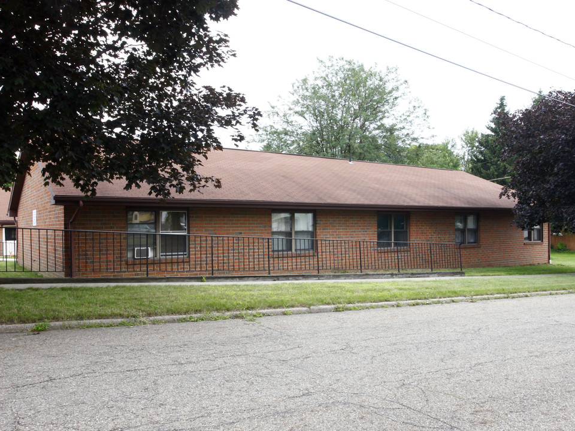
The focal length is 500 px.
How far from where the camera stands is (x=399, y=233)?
1963 cm

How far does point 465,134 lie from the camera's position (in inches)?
3000

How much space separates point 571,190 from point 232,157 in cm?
1285

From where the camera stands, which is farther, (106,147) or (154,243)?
(154,243)

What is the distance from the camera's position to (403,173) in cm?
2523

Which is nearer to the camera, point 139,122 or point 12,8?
point 12,8

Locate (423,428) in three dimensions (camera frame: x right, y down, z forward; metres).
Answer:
(1.03, 1.61, 3.81)

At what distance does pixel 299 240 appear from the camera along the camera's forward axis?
17.2 m

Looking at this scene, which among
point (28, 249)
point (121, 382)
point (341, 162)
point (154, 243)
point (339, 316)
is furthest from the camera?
point (341, 162)

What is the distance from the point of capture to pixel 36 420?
3815 millimetres

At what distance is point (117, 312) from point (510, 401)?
5.72m

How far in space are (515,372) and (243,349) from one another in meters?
3.06

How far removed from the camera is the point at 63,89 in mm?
7231

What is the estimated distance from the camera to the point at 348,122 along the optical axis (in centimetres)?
4513

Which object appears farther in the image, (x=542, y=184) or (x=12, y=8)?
(x=542, y=184)

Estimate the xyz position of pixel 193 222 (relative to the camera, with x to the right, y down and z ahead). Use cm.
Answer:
(-282, 23, 1512)

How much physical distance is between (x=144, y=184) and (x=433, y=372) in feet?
38.1

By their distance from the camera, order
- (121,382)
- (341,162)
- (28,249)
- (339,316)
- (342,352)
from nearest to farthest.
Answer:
(121,382) < (342,352) < (339,316) < (28,249) < (341,162)

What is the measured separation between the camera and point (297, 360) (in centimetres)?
568

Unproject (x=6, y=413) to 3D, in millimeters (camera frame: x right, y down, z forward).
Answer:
(-2210, 1561, 3937)

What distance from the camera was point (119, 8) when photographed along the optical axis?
7.98 meters

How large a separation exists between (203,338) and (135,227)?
8.40m

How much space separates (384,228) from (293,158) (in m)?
6.22
